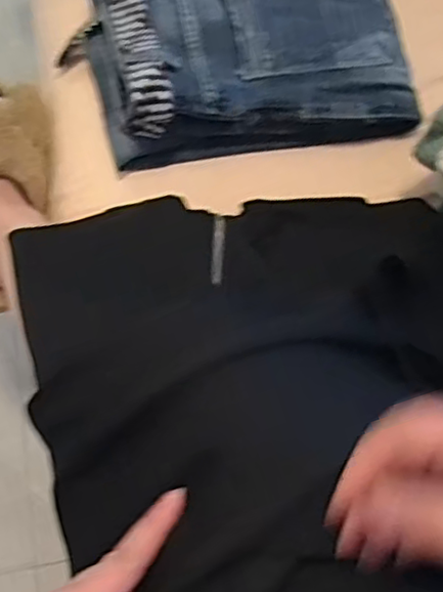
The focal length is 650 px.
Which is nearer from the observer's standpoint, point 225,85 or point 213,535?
point 213,535

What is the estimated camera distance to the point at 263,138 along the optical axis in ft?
2.211

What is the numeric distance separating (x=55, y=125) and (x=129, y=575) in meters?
0.537

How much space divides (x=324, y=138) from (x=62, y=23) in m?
0.363

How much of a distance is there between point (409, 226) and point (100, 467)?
0.344m

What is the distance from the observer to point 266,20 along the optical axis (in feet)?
2.139

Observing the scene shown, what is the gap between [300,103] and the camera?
0.620 metres

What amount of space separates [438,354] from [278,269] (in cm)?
13.1

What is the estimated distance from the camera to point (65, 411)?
1.430ft

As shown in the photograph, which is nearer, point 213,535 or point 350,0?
point 213,535

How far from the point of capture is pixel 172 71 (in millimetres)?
604

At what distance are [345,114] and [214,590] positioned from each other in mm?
465

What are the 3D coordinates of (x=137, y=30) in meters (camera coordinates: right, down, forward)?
(-0.083, -0.260, 0.649)

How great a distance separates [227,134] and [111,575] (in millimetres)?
450

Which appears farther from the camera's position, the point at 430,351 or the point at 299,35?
the point at 299,35

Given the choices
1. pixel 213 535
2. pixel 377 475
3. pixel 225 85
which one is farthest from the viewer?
pixel 225 85

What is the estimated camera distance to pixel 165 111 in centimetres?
60.8

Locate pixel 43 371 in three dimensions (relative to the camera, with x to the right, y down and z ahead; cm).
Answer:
(-12.6, 5.3, 45.5)

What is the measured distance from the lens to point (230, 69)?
63.5 centimetres

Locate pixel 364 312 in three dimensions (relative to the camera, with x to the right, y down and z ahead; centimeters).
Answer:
(10.3, 1.2, 47.9)

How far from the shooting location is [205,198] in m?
0.646

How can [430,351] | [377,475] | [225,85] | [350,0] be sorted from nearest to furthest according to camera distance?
[377,475], [430,351], [225,85], [350,0]

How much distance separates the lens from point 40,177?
0.716 m
